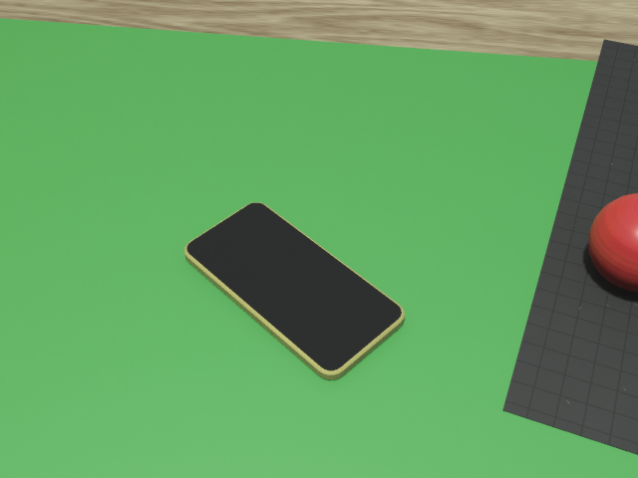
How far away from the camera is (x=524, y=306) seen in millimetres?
503

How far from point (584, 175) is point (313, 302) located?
0.792 feet

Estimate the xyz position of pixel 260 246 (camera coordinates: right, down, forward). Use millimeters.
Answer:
(-40, 5, 530)

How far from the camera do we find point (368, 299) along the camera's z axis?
0.498 meters

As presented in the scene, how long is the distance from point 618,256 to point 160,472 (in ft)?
0.987

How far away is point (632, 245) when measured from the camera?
1.549 feet

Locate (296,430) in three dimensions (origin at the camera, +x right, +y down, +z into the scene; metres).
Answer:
(-0.013, 0.110, 0.443)

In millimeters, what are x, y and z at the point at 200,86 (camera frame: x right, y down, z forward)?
(-102, -133, 672)

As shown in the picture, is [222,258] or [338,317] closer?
[338,317]

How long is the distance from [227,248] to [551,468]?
0.247m

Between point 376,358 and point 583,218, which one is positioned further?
point 583,218

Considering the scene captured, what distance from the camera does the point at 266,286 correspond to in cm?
50.6

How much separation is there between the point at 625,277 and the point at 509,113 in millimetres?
208

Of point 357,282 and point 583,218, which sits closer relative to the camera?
point 357,282

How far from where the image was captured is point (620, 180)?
584mm

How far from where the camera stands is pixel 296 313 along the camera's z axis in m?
0.490

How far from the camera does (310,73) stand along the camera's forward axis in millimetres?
684

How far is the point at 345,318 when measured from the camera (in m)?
0.487

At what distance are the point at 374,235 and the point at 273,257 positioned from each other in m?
0.075

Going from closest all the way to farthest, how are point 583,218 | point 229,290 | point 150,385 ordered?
point 150,385, point 229,290, point 583,218

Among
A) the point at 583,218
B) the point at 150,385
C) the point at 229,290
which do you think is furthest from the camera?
the point at 583,218

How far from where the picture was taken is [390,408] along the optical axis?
45.2 cm

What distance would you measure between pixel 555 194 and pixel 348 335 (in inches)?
8.13
